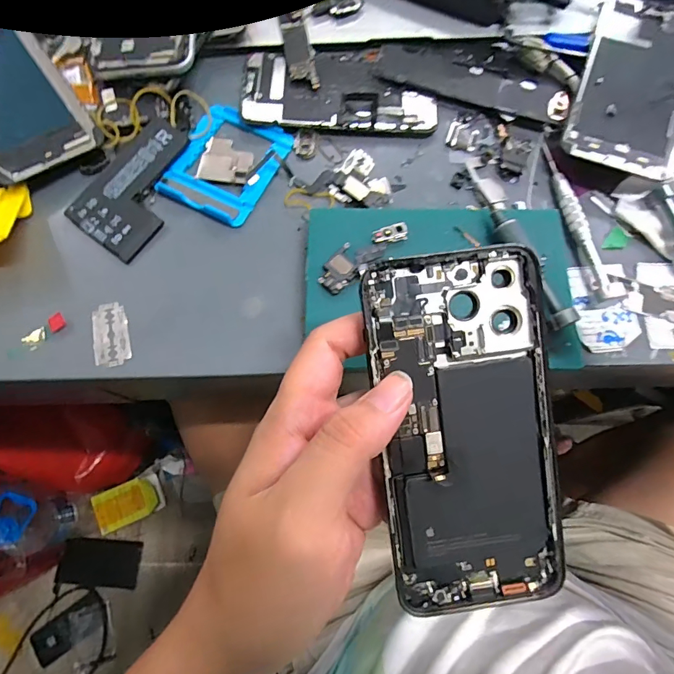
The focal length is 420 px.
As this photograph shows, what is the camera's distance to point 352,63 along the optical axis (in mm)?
327

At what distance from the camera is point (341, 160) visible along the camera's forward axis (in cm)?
30.9

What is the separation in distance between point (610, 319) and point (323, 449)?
22.8 cm

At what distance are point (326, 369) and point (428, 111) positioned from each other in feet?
0.778

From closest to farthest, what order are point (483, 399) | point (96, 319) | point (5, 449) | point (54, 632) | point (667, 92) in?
point (483, 399)
point (96, 319)
point (667, 92)
point (5, 449)
point (54, 632)

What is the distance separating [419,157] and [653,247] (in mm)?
173

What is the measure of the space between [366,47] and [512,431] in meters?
0.311

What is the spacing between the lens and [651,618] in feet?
1.335

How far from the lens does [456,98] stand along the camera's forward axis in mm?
321

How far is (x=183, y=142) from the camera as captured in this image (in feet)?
0.991

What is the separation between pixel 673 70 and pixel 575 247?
0.156 metres

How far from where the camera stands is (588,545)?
18.83 inches

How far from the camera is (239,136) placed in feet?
1.022

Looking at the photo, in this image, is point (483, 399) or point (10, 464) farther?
point (10, 464)

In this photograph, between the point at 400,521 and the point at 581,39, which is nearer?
the point at 400,521

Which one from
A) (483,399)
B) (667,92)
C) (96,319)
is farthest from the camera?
(667,92)

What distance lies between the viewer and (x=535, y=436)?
0.617 feet

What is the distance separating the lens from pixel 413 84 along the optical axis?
31.9 cm

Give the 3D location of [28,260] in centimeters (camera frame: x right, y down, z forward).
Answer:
(-20.7, -5.1, 28.4)

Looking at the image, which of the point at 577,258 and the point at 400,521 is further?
the point at 577,258

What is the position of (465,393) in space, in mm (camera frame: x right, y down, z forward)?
(56, 25, 185)

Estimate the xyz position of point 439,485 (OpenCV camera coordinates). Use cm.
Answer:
(4.6, 6.6, 18.7)

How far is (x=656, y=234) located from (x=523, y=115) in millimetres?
126
